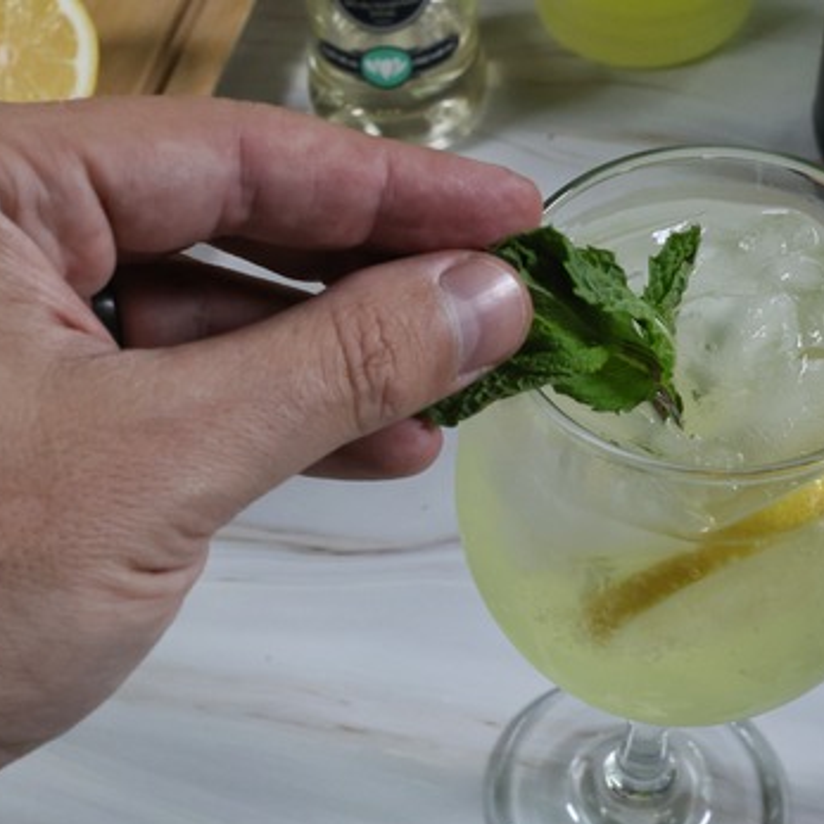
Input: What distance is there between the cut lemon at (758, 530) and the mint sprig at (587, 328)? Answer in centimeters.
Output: 4.9cm
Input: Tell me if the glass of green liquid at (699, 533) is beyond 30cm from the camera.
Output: Yes
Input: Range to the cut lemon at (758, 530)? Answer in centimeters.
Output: 49.1cm
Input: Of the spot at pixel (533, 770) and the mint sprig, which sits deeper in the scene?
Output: The spot at pixel (533, 770)
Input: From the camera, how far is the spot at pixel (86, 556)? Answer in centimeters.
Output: 49.6cm
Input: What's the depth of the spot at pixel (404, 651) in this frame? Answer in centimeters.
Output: 64.5cm
